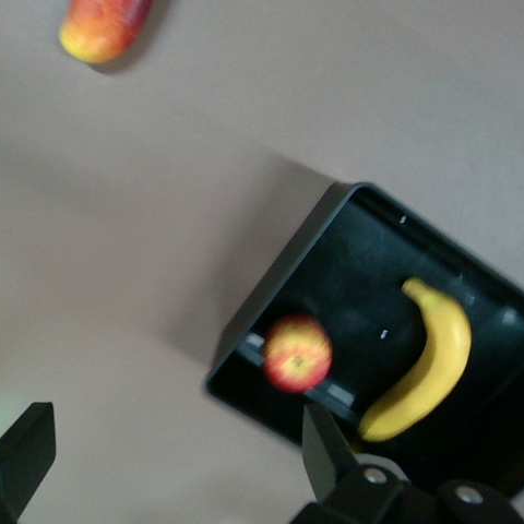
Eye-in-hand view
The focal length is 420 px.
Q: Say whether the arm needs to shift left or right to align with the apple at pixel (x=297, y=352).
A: Right.
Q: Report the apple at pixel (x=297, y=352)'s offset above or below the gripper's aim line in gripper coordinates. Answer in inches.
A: 1.7 inches down.
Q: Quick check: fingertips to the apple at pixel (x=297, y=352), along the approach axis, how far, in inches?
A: 9.7 inches.
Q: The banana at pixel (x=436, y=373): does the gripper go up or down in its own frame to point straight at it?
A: Down.
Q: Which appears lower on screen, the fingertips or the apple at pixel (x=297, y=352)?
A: The fingertips.
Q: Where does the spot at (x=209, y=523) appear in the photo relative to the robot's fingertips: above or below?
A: Below.
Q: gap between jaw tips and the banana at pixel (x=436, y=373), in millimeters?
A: 379 millimeters.
